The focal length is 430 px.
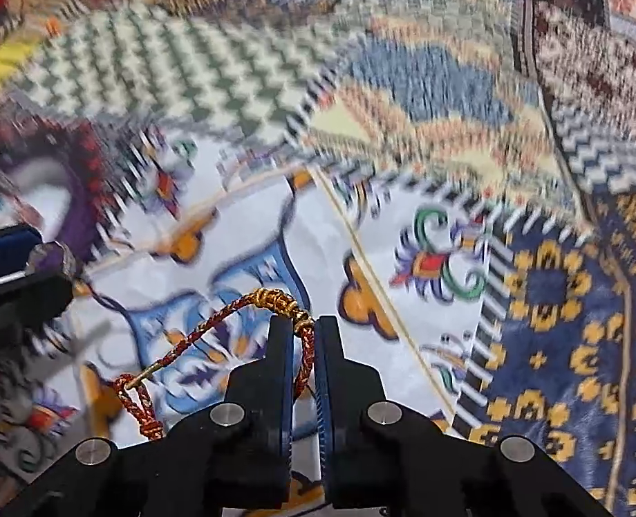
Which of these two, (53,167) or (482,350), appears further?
(53,167)

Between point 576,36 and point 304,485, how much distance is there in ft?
1.820

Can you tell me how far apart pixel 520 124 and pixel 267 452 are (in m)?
0.287

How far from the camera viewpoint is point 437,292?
0.591 feet

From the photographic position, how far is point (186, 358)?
183mm

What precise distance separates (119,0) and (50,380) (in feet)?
2.930

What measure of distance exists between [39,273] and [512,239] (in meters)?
0.194

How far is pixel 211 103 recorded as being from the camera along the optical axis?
0.225 metres

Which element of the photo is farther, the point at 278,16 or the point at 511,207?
the point at 278,16

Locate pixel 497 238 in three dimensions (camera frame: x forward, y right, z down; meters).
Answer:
(0.190, 0.085, -0.008)

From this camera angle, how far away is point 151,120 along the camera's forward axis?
225mm

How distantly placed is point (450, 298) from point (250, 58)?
0.615 ft

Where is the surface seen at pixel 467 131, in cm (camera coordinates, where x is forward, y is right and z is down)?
(23.1, 8.8, -7.2)

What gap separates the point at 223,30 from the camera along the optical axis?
0.286 metres

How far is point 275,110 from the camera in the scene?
224 mm

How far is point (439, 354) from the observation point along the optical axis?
170 millimetres

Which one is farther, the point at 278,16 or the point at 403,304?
the point at 278,16

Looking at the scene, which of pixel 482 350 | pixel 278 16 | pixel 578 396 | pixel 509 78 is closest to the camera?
pixel 578 396

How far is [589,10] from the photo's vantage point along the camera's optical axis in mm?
422

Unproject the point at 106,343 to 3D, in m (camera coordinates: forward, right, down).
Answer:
(0.184, -0.100, 0.042)

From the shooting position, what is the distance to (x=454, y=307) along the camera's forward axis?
0.177 meters

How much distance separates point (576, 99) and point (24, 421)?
0.507 m

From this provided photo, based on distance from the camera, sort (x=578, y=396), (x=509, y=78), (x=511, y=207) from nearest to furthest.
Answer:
(x=578, y=396), (x=511, y=207), (x=509, y=78)
